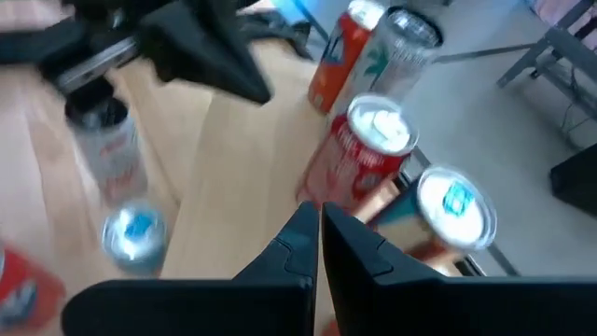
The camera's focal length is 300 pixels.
Work out how far pixel x=255, y=45 is from the camera's viewpoint.
Options: 0.360m | 0.198m | 0.656m | 0.109m
0.656m
Of the two, pixel x=61, y=261 and pixel x=494, y=62, which one is farther back?
Options: pixel x=494, y=62 | pixel x=61, y=261
pixel x=494, y=62
Guess how far pixel x=489, y=22 is from the lens.
Options: 1.902m | 3.312m | 1.092m
3.312m
What is the depth value of pixel x=221, y=248?
Options: 0.124m | 0.257m
0.257m
Any idea how far pixel x=255, y=45 is from pixel x=494, y=62?
Options: 7.696m | 1.873m | 4.805m | 3.000m
3.000m
What's the depth of pixel x=441, y=109 in this frame?
Options: 3.143m | 2.198m
2.198m
Estimate the camera's range to pixel x=122, y=136.
Options: 0.298m | 0.159m
0.298m
